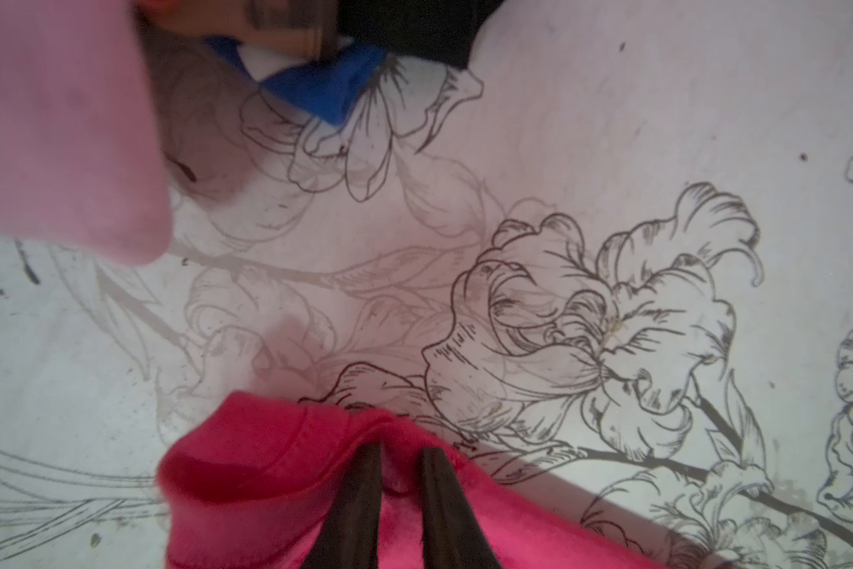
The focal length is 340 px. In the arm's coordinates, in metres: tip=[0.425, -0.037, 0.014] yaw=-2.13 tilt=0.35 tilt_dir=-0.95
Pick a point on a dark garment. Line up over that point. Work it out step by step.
Dark garment: at (423, 19)
Going straight down, the gripper lands at: (405, 464)
Error right in the picture ≈ 0.002 m
Error up in the picture ≈ 0.102 m
Picture right, in the arm's axes = (cos(yaw), sin(yaw)) = (cos(-2.13), sin(-2.13)) = (-0.531, -0.848)
Picture up, in the arm's axes = (-sin(yaw), cos(yaw)) = (0.848, -0.531)
Move = error right · picture right + error up · picture up = 0.002 · (-0.531, -0.848) + 0.102 · (0.848, -0.531) = (0.085, -0.056) m
New position = tip + move = (0.425, -0.037) + (0.085, -0.056) = (0.510, -0.093) m
Length of the move = √(0.085² + (-0.056)²) = 0.102 m
Lined up before the move (within 0.02 m)? 0.102 ≥ 0.02, so no
